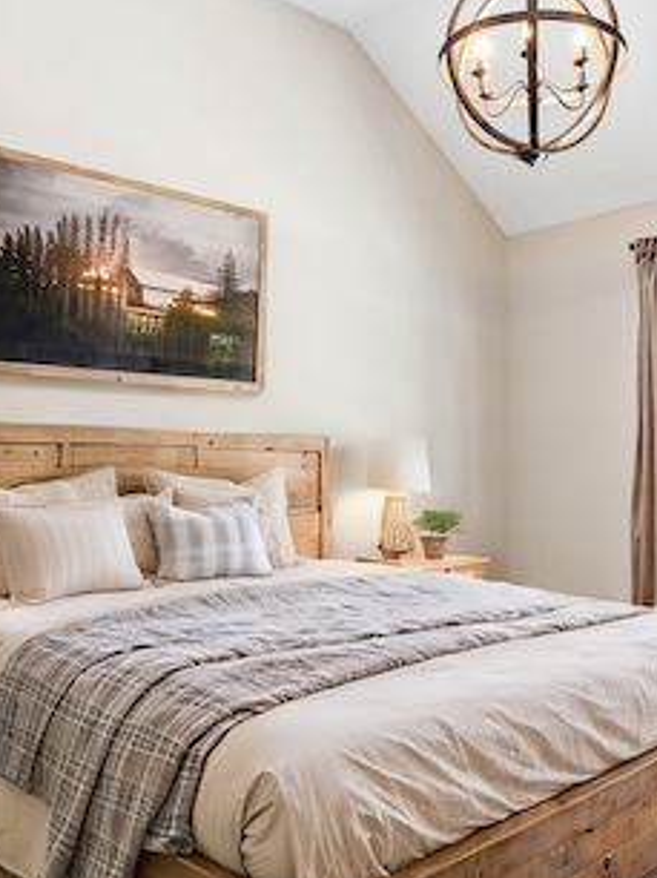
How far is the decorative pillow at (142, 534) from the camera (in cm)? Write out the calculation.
Opposite edges: (134, 492), (155, 576)
True size ~ 33.2 cm
Size in the image = sqrt((155 - 134)**2 + (576 - 492)**2) = 87 px
Focal length ~ 900 px
Depth = focal length * true size / size in the image = 900 * 33.2 / 87 = 343.4 cm
